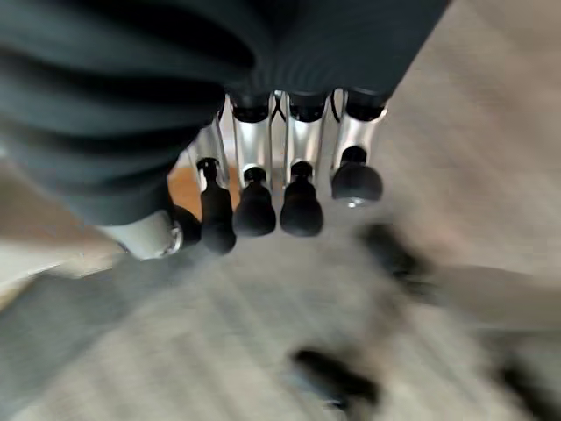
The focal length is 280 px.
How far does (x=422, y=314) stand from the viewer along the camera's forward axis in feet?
1.653

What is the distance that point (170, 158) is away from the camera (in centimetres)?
6.6

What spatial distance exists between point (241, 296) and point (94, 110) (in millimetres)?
526

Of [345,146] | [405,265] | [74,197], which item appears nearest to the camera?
[74,197]

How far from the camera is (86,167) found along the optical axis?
0.189 ft

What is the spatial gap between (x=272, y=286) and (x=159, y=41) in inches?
20.49

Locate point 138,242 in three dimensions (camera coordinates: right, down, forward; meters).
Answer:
(-0.041, 0.006, 0.089)

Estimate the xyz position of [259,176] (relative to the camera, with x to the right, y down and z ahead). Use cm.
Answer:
(-0.3, -2.2, 13.0)

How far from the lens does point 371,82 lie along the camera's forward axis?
81 mm

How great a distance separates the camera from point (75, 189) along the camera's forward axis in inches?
2.51

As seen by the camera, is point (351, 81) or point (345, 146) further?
point (345, 146)

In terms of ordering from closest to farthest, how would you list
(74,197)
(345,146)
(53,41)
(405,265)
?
(53,41)
(74,197)
(345,146)
(405,265)

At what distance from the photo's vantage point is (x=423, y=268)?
1.662 ft

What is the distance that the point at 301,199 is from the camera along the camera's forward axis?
0.386ft

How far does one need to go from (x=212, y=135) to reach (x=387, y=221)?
0.464 metres

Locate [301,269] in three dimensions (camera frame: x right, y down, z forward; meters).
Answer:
(0.066, 0.089, 0.537)

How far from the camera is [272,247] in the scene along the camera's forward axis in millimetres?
546

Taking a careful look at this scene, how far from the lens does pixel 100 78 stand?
0.153 feet

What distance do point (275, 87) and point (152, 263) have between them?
56.3cm

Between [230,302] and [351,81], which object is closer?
[351,81]

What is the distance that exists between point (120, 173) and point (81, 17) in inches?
1.18

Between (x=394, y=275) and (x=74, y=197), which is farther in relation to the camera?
(x=394, y=275)
